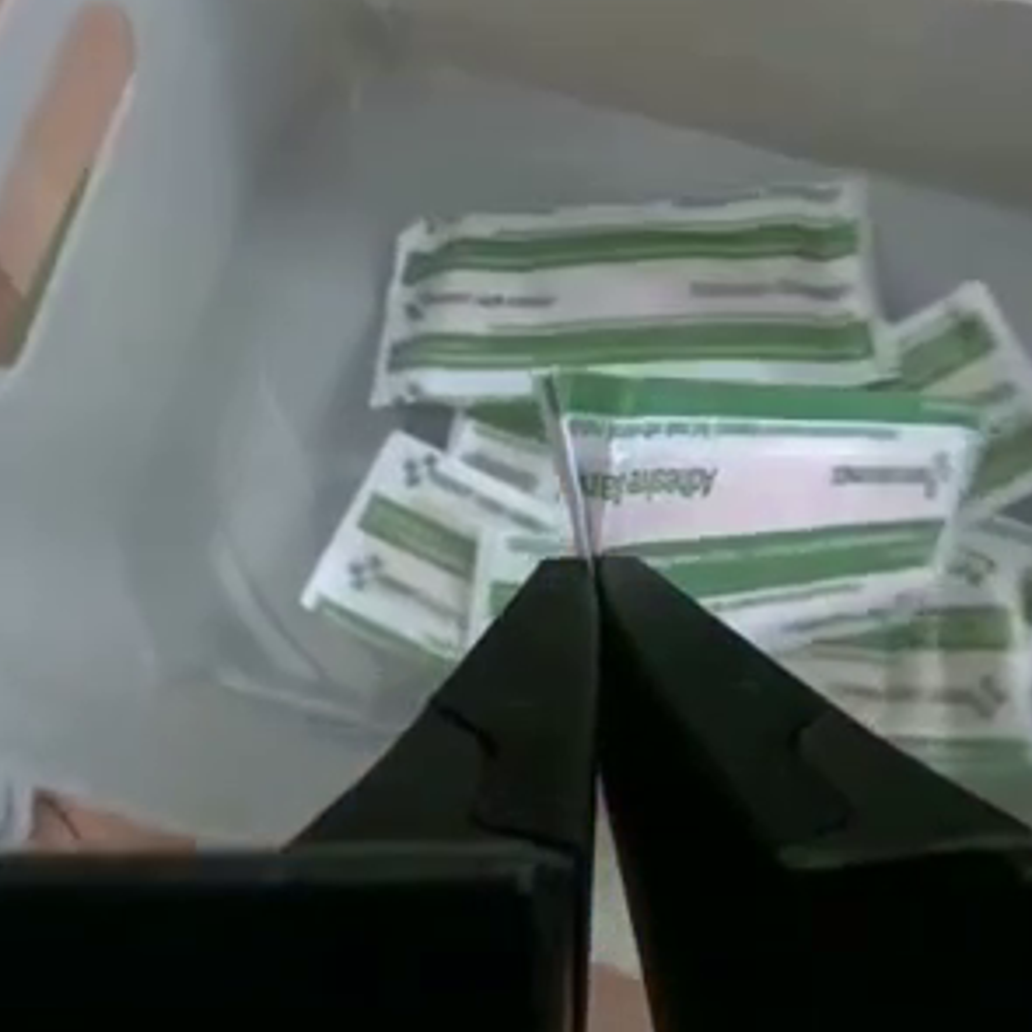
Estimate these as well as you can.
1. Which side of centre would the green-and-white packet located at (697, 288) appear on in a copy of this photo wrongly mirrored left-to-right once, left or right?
left
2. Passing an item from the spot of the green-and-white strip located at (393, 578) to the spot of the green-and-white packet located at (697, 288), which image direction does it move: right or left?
right
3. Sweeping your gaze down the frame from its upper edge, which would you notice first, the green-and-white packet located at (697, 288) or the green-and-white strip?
the green-and-white packet
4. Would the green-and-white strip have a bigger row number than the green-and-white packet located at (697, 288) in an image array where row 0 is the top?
yes
